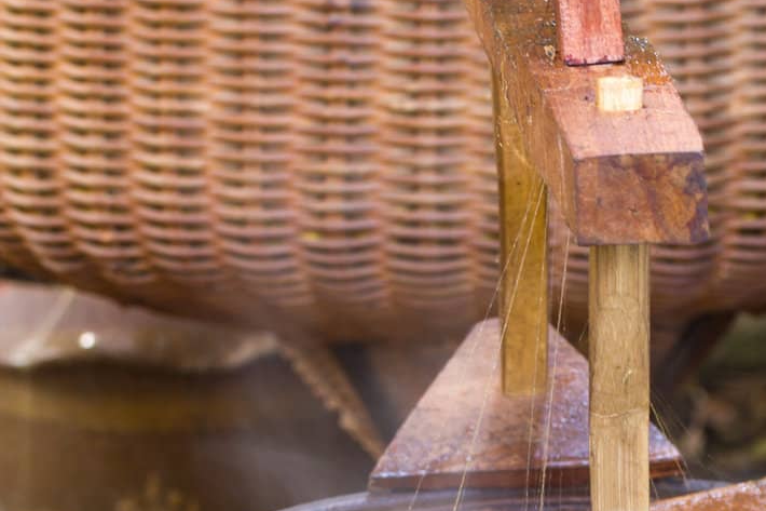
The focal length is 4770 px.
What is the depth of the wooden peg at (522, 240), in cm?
159.3
